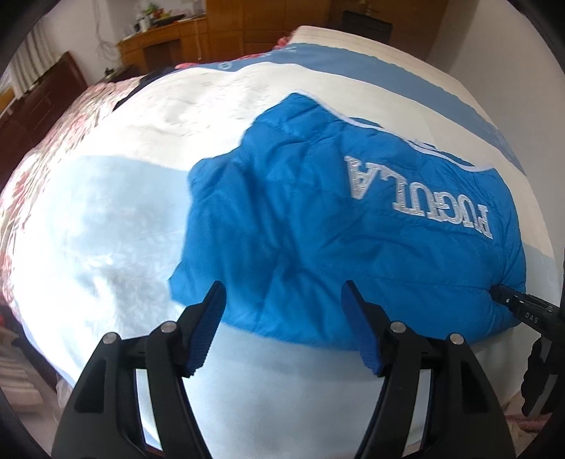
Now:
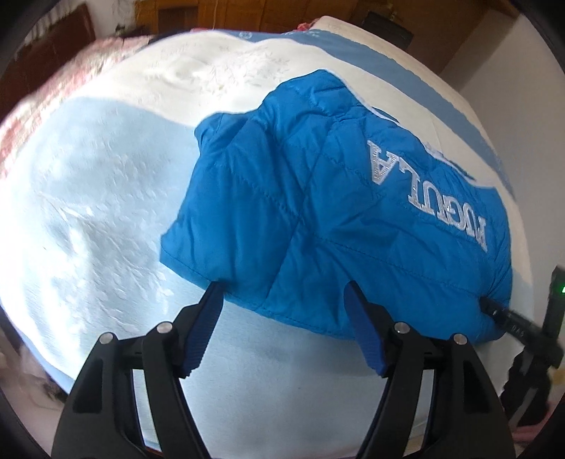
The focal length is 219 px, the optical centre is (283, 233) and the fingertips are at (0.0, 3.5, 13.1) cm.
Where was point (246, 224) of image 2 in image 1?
[233, 263]
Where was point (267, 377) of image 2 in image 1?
[276, 388]
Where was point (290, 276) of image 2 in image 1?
[275, 301]
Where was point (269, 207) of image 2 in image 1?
[251, 246]
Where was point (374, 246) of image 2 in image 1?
[357, 263]
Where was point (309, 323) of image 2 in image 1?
[300, 339]
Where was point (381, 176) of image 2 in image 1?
[361, 189]
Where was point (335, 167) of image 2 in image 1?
[312, 193]
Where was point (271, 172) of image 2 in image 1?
[250, 212]
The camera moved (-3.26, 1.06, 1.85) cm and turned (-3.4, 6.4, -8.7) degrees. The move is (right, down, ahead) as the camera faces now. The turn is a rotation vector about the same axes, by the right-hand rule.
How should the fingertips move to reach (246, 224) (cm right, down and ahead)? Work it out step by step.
Same point in image 1: (233, 263)
Lens distortion: small
Corrected for the turn = (233, 263) rotated by (3.4, -6.4, 8.7) degrees = (204, 241)
Parallax in x = 204 − 246 = -42 px
Pixels from centre = 204 − 283 = -79 px
Depth = (focal length × move right − pixels from centre × move ahead) ÷ parallax = (219 × (-3.26) − (-79) × 1.85) ÷ (-42) = (-713.94 − (-146.15)) ÷ (-42) = -567.79 ÷ (-42) = 13.5 cm
Right of the camera = (x − centre x) × depth ÷ focal length = (246 − 283) × 13.5 ÷ 219 = -2.3 cm
Down from the camera = (y − centre y) × depth ÷ focal length = (224 − 233) × 13.5 ÷ 219 = -0.6 cm
From the fingertips = (right, down, depth) − fingertips = (-2.3, -0.6, 13.5) − (0.0, 3.5, 13.1) = (-2.3, -4.1, 0.4) cm
Between the fingers? no
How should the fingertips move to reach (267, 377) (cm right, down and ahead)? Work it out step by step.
Same point in image 1: (276, 388)
Lens distortion: too large to triangulate
Depth by eye ≈ 14.7 cm
Right of the camera ≈ -1.3 cm
Down from the camera ≈ 11.5 cm
From the fingertips = (right, down, depth) − fingertips = (-1.3, 11.5, 14.7) − (0.0, 3.5, 13.1) = (-1.3, 8.0, 1.6) cm
Between the fingers? no
